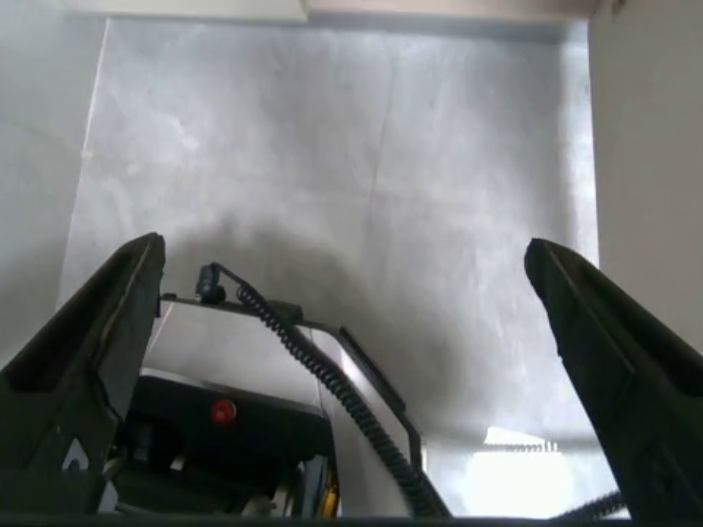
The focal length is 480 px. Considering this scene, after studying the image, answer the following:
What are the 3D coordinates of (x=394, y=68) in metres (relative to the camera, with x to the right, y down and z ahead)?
(0.068, -0.316, 0.789)

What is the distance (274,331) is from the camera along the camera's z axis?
1.764ft

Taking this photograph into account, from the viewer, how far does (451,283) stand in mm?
760

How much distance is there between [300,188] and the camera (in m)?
0.802

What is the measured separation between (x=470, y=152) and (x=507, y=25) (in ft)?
0.624

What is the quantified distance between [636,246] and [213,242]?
0.612 m

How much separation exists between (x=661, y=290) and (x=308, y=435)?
1.252ft

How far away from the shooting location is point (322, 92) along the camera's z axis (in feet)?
2.639

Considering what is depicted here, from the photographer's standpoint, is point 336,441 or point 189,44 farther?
point 189,44

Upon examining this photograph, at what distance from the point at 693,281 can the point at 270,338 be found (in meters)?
0.399

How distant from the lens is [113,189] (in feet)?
2.814

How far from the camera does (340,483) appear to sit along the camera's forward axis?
0.540 meters

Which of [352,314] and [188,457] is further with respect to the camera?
[352,314]

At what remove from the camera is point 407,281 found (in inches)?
30.27

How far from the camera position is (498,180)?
755mm

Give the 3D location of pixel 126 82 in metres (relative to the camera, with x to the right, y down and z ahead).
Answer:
(-0.414, -0.333, 0.858)

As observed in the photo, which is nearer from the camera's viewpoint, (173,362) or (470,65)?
(173,362)

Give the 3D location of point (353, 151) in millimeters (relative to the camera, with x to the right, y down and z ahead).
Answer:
(2, -183, 792)

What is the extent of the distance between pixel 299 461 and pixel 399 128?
0.519m

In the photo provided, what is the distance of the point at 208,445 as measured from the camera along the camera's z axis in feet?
1.840

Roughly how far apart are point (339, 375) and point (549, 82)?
0.552m
